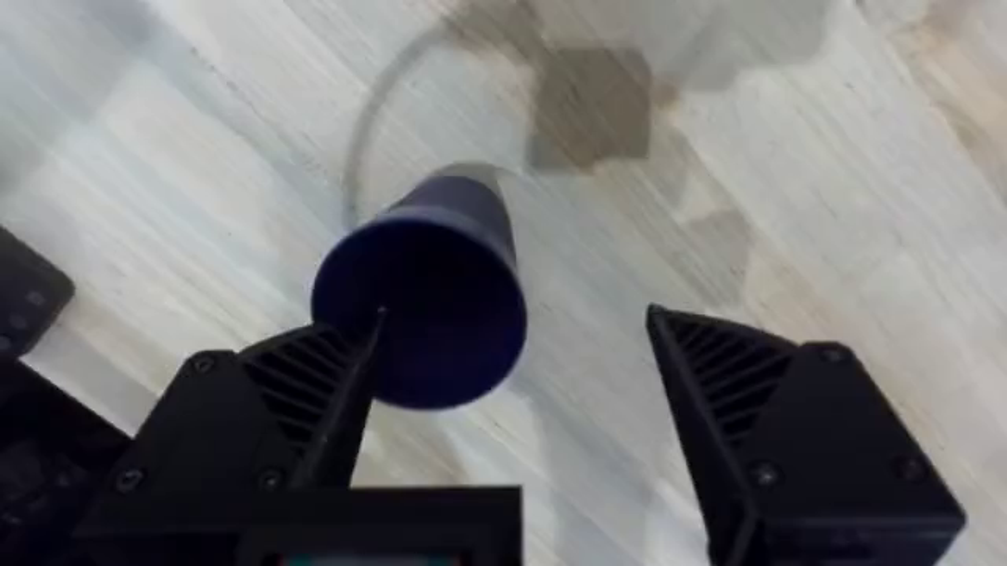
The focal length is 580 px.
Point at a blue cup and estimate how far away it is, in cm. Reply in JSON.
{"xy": [452, 323], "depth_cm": 25.1}
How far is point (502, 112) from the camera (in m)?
0.27
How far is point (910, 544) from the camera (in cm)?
11.2
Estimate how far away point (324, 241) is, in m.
0.30
